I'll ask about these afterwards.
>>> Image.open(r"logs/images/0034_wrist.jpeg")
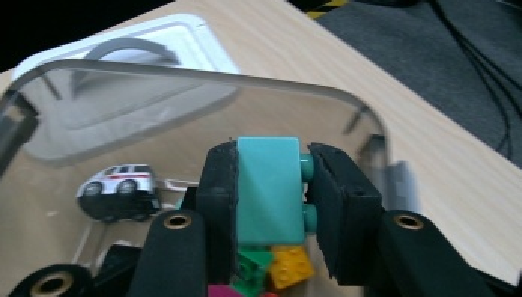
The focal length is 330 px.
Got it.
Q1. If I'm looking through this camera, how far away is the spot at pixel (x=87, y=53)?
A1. approx. 35.0 centimetres

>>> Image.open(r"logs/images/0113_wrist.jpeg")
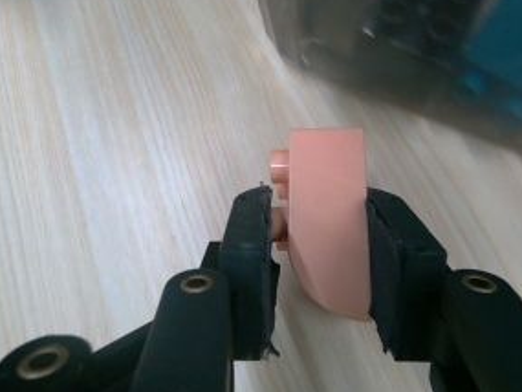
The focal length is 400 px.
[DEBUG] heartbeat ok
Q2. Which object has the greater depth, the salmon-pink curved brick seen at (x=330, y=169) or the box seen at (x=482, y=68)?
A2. the box

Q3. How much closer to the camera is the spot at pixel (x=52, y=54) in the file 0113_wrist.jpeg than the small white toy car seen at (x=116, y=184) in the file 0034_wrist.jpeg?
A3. 9.3 centimetres

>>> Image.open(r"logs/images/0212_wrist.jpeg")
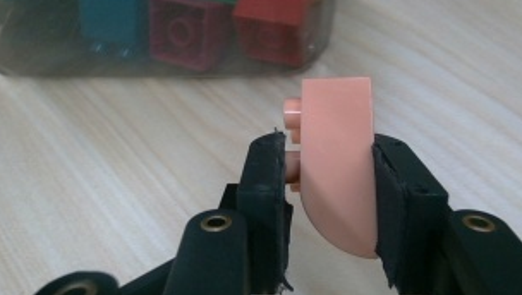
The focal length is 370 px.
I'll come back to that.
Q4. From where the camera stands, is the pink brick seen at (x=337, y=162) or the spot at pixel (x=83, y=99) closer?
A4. the pink brick seen at (x=337, y=162)

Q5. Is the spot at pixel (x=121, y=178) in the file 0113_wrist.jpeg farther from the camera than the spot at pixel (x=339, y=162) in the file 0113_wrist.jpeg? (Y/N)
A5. Y

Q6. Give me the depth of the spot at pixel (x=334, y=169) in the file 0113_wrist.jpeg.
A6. approx. 9.5 centimetres

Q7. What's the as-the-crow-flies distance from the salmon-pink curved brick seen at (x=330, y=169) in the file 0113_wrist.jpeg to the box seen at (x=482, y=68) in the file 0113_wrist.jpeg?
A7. approx. 6.6 centimetres

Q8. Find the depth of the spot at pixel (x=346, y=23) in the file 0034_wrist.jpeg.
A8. approx. 147.4 centimetres

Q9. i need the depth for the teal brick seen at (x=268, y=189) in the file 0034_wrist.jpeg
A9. approx. 9.5 centimetres

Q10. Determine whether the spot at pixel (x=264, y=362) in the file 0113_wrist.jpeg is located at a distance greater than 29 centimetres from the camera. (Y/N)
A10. N

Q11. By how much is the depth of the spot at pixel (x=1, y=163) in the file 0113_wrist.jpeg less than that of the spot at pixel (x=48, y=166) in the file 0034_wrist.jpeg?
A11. 16.1 centimetres

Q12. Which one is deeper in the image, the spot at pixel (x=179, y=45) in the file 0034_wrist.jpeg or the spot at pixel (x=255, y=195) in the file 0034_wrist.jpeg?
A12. the spot at pixel (x=179, y=45) in the file 0034_wrist.jpeg

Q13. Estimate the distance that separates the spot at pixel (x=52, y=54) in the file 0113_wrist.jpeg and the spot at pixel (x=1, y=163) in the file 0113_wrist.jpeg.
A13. approx. 4.9 centimetres

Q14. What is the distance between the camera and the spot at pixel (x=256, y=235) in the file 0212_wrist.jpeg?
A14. approx. 7.6 centimetres

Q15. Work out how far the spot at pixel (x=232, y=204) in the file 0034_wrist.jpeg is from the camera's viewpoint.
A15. approx. 7.5 centimetres

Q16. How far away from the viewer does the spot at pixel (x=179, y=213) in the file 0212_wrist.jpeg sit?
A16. approx. 17.6 centimetres

